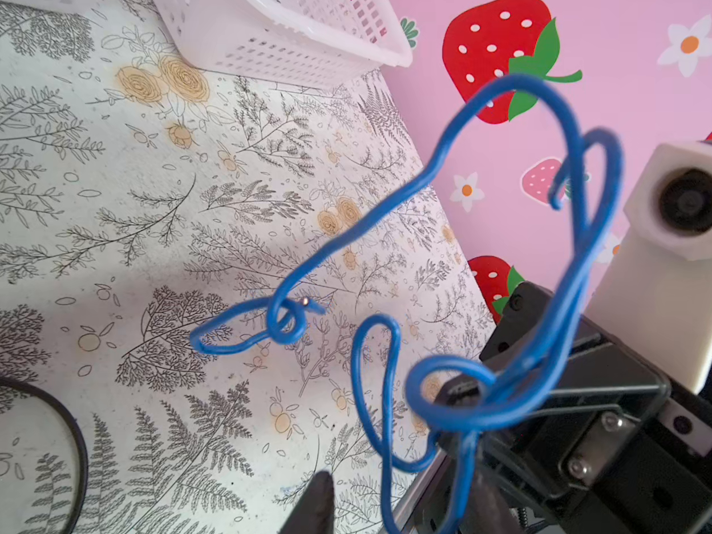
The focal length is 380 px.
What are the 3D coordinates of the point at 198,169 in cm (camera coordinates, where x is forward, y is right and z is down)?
(30.5, -11.5, -6.8)

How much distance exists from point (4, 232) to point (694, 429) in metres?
0.312

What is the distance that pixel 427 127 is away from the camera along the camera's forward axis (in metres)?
0.671

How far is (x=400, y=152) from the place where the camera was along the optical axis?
572mm

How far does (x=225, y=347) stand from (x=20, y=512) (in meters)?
0.108

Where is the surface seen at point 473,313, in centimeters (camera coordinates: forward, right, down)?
(55.2, 17.7, 6.6)

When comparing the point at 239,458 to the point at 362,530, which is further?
the point at 362,530

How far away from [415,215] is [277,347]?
0.303 meters

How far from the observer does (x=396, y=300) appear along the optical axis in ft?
1.383

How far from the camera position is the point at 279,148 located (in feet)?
1.241

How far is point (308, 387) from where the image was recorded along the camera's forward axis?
0.982 feet

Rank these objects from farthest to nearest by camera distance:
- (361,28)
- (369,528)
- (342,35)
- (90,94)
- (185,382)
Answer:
(361,28), (342,35), (369,528), (90,94), (185,382)

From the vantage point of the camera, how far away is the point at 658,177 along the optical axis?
12.1 centimetres

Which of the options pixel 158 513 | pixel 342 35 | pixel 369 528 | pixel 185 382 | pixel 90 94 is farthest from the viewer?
pixel 342 35

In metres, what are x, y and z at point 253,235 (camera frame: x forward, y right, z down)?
(0.317, -0.079, -0.023)

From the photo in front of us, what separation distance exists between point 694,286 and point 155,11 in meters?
0.401

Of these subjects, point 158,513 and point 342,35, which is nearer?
point 158,513

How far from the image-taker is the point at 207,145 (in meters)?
0.319

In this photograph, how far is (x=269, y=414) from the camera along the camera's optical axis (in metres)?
0.269

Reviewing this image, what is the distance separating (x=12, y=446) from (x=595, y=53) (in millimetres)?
673

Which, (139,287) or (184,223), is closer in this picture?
(139,287)

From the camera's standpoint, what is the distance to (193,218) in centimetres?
28.6

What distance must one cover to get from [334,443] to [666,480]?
221mm
